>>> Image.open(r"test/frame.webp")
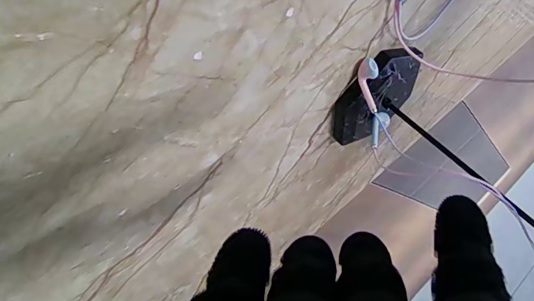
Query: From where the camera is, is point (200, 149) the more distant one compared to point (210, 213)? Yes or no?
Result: no
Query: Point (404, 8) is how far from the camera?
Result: 27.1 cm
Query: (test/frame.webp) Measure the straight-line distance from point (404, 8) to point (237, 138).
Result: 14.2 cm
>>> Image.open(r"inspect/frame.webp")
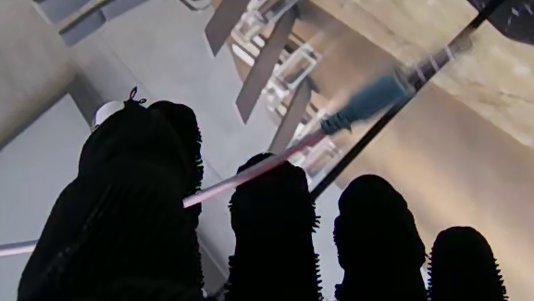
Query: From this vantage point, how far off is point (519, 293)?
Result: 43.2 cm
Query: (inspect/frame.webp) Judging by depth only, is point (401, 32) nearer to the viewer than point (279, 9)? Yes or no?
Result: yes
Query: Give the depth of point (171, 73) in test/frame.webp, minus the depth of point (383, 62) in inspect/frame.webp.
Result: -35.6 cm
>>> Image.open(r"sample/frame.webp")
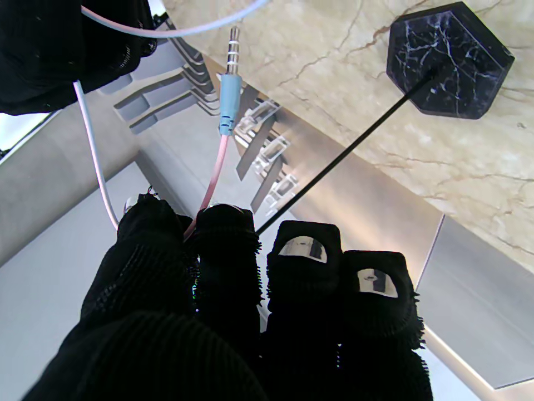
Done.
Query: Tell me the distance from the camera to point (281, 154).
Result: 60.0 cm
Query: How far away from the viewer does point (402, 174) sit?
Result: 43.4 cm
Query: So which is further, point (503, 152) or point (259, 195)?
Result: point (259, 195)
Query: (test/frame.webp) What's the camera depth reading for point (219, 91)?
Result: 21.4 cm
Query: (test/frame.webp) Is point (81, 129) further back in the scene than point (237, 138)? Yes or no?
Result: no
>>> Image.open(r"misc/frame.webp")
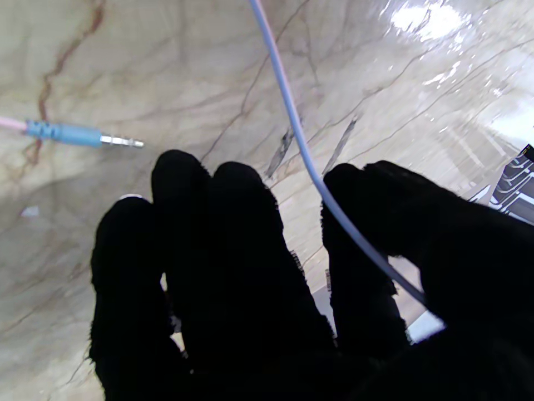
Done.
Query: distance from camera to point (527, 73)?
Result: 33.2 cm
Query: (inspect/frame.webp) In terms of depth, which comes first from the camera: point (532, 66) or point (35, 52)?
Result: point (532, 66)
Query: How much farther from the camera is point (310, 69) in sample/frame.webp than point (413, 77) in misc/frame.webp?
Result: 22.6 cm
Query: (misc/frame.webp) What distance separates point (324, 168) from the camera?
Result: 21.5 cm
